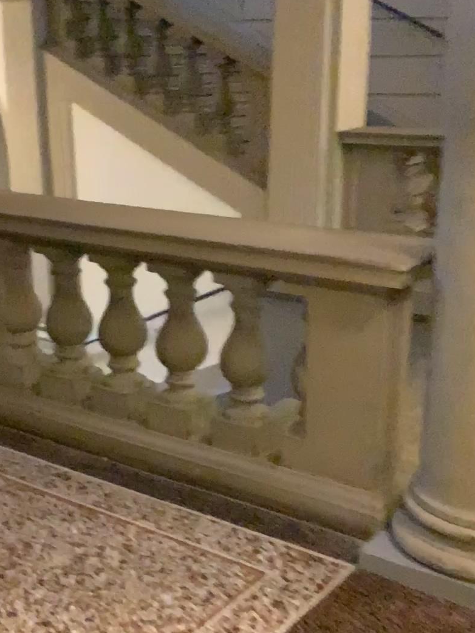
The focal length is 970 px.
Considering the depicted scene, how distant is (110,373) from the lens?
3.50m

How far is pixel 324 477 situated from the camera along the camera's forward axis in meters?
2.96

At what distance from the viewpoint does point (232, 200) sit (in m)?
3.47

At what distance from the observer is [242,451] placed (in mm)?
3199

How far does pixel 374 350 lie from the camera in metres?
2.81

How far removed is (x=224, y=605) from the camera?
2.56m

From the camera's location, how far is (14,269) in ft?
11.9

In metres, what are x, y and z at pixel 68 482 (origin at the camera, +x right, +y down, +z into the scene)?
(-0.58, 0.57, 3.27)

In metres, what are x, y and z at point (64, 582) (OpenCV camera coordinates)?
(-0.48, 0.74, 2.65)

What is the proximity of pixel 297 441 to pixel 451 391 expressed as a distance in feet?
2.19

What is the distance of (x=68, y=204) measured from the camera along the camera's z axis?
3.42 m

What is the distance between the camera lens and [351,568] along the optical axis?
2733mm

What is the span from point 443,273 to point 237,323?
2.75ft

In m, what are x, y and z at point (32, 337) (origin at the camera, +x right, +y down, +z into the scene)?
(-0.78, 0.08, 3.66)
